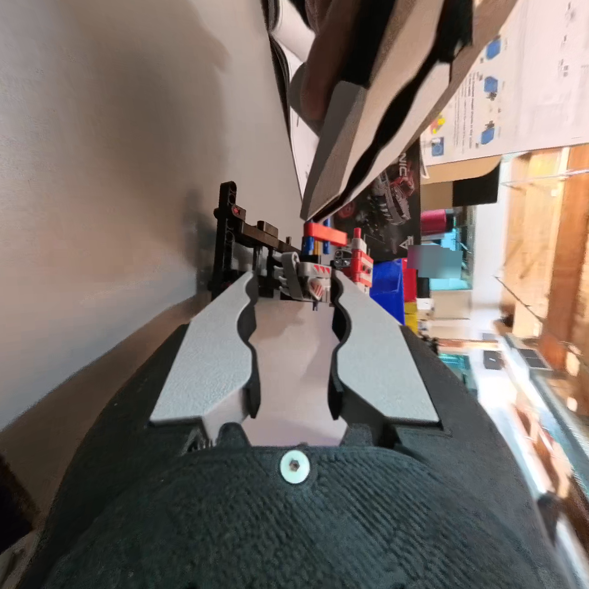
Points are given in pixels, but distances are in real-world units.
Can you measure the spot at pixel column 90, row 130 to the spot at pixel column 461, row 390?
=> My estimate is 170 millimetres.
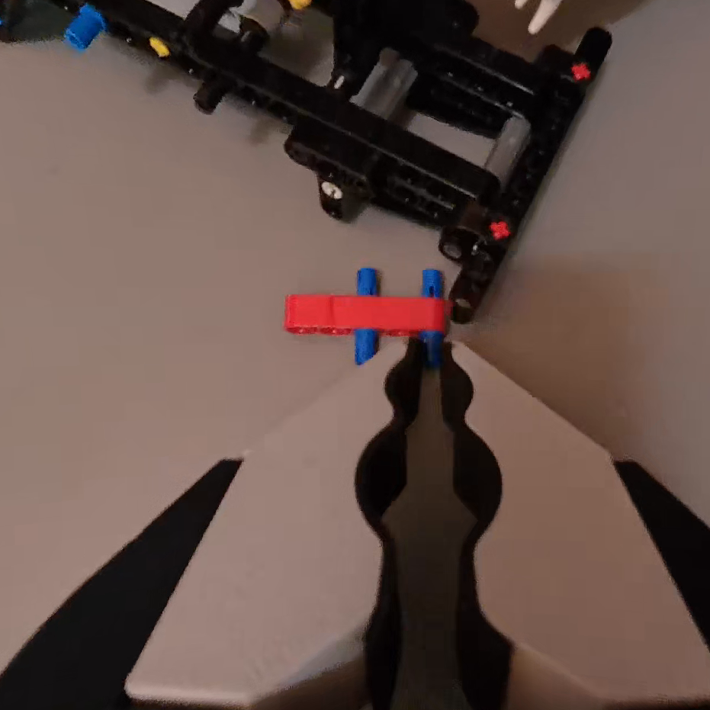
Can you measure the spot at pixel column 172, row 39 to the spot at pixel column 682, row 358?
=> My estimate is 139 millimetres.
